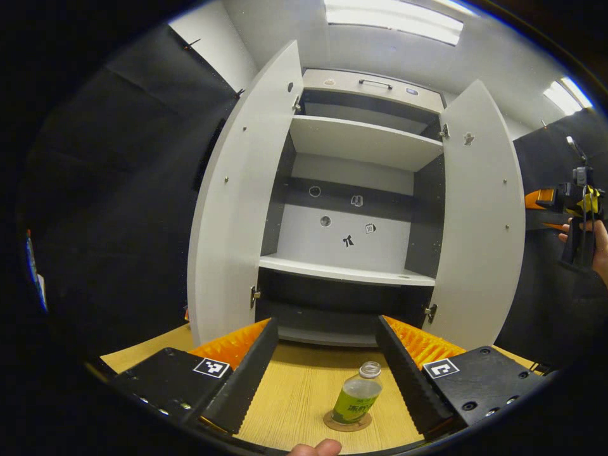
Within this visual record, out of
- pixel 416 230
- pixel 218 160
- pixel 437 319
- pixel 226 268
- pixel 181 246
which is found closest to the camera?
pixel 218 160

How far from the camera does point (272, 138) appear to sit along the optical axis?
0.386 metres

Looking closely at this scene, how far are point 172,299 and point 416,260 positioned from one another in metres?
1.108

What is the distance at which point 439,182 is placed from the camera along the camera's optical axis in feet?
1.637

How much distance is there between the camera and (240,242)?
33.3 centimetres

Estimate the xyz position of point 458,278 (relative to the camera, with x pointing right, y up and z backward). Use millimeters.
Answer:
(334, -128, -341)

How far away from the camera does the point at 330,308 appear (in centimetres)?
69.2

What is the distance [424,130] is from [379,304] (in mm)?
782

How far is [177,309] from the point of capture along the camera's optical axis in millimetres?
841

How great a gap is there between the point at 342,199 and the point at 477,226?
0.477m

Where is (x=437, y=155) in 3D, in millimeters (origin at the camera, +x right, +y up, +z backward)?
(419, 272, -516)

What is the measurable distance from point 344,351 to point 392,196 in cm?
65.6

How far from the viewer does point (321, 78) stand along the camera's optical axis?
0.496 m

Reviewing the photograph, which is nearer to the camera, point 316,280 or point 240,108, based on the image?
point 240,108

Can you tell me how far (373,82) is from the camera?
483 millimetres

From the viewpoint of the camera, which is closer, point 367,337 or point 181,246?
point 367,337

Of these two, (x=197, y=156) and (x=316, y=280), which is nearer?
(x=316, y=280)

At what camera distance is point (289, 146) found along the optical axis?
1.943 ft

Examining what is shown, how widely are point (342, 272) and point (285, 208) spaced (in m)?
0.370

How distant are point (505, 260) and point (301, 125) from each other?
0.614 meters

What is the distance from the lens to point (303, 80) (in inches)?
19.61

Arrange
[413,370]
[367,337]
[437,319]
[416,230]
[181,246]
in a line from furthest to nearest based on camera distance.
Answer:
[181,246] > [416,230] > [367,337] > [437,319] > [413,370]

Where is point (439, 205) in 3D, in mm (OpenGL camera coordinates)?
(381, 76, -486)
